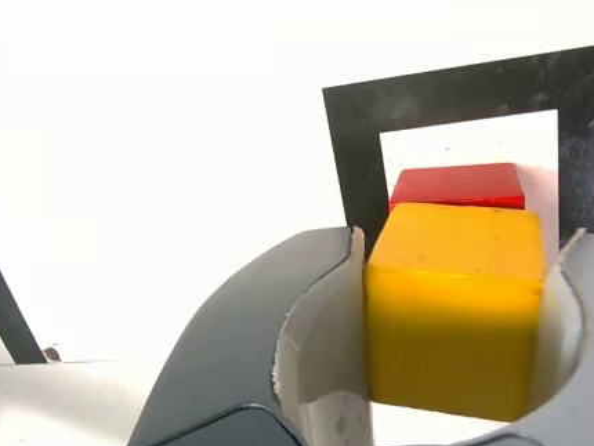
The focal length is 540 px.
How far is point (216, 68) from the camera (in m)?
0.19
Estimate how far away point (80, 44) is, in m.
0.20
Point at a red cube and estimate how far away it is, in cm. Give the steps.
Pixel: (492, 187)
Edges: (395, 186), (521, 186)
Size in pixels = 521 - 395 = 126 px
True size ≈ 3.9 cm
Depth = focal length · true size / size in pixels = 540 · 3.9 / 126 = 16.7 cm
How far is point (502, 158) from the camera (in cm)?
18.9
